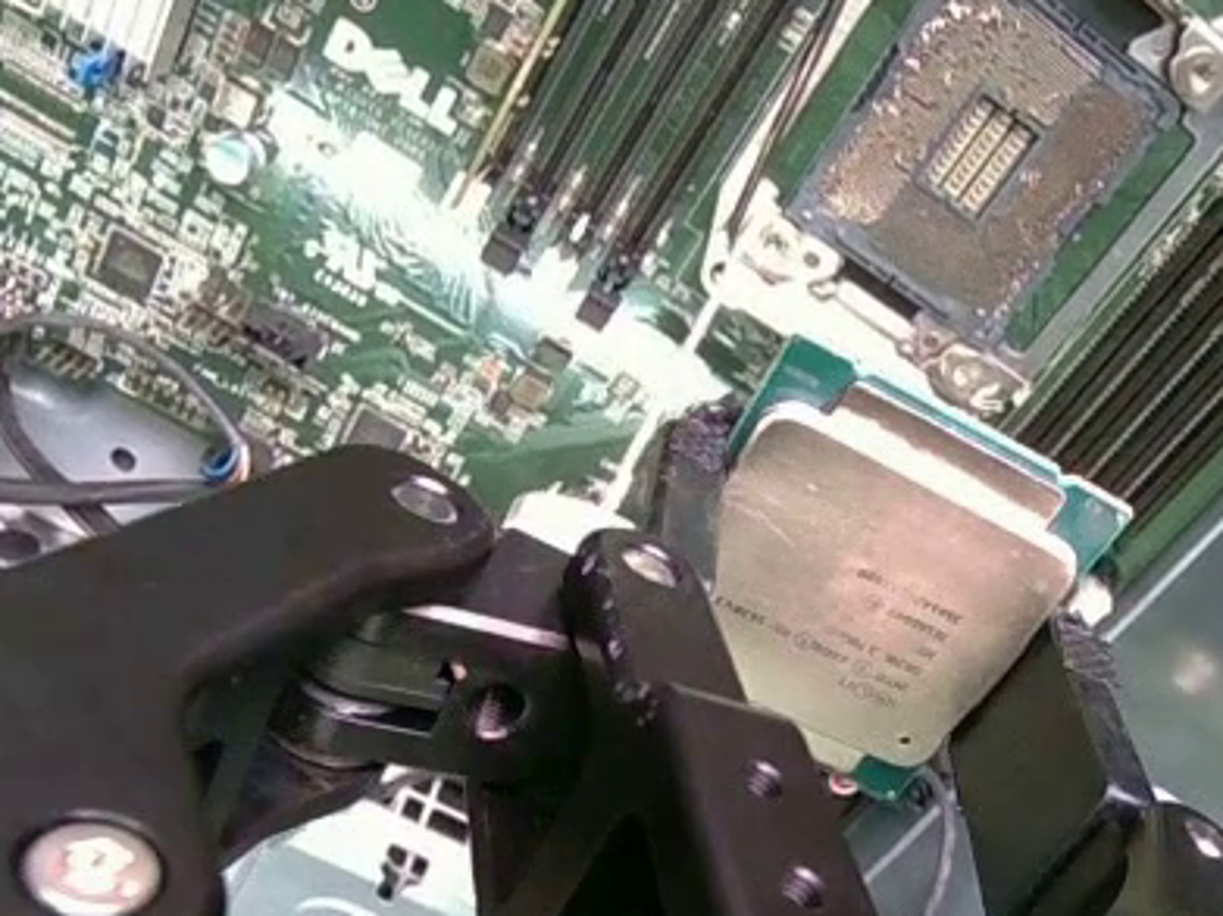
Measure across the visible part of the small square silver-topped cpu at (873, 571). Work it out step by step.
Physical span ~ 4.3 cm
Opposite edges: (724, 482), (1014, 656)
Apparent span = sqrt((1014 - 724)**2 + (656 - 482)**2) = 338 px
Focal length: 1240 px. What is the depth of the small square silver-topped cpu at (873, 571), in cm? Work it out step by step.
Depth = focal length * physical span / apparent span = 1240 * 4.3 / 338 = 15.8 cm
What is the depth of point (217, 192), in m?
0.244
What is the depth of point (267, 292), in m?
0.255
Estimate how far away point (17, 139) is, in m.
0.238
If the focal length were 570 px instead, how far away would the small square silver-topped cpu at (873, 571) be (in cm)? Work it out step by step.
Depth = focal length * physical span / apparent span = 570 * 4.3 / 338 = 7.3 cm
